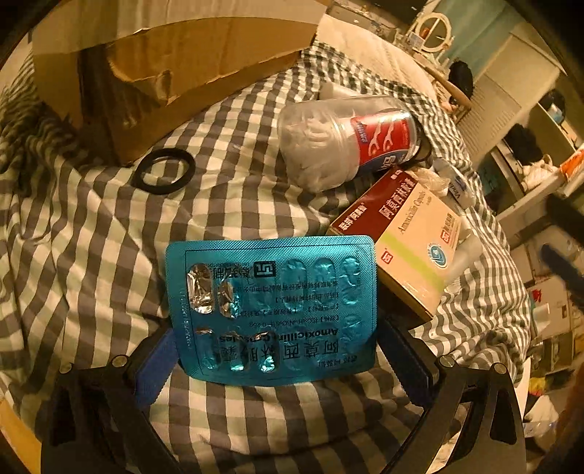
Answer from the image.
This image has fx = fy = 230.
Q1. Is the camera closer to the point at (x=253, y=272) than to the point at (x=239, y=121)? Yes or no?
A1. Yes.

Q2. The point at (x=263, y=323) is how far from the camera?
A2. Approx. 86 millimetres.

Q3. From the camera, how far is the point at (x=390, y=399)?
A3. Approx. 89 millimetres.

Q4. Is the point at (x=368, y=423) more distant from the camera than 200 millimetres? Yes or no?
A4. No.

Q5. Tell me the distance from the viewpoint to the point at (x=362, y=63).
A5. Approx. 287 millimetres.

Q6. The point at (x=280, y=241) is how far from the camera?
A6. Approx. 89 millimetres.

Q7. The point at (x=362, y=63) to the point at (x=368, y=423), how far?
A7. Approx. 486 millimetres.

